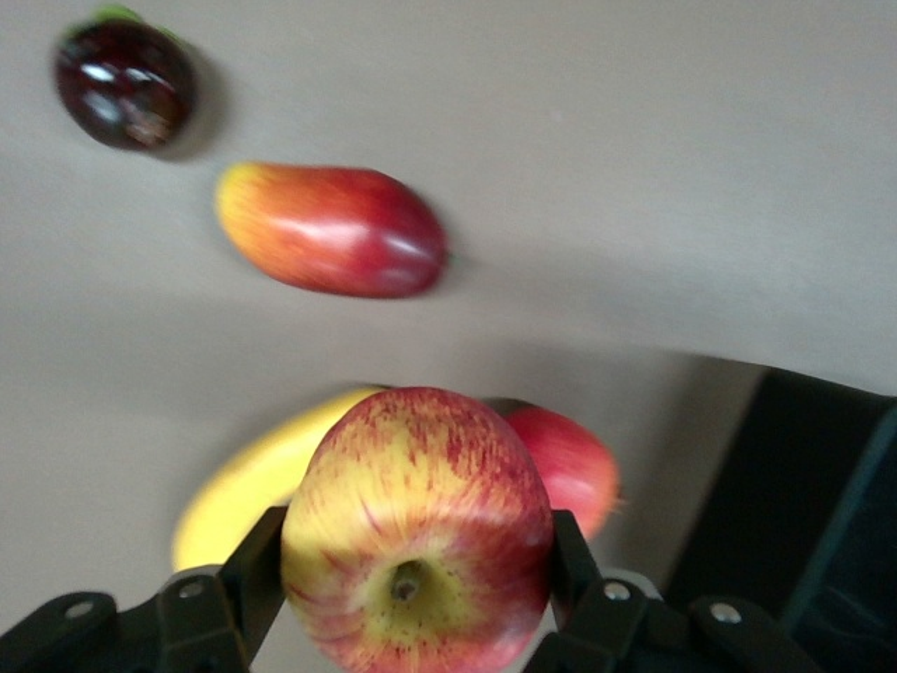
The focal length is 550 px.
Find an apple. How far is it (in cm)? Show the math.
Location: (418, 529)
Edge pixels: (283, 529), (552, 529)
Size in the image = 552 − 283 = 269 px
Actual size ≈ 6.7 cm
Distance = focal length × actual size ÷ size in the image = 550 × 6.7 ÷ 269 = 13.7 cm
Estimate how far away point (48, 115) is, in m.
0.291
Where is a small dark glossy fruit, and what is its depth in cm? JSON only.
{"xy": [126, 77], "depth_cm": 24.8}
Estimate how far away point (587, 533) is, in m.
0.302
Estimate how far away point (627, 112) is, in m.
0.315
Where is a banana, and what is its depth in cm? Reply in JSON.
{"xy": [262, 476], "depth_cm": 30.5}
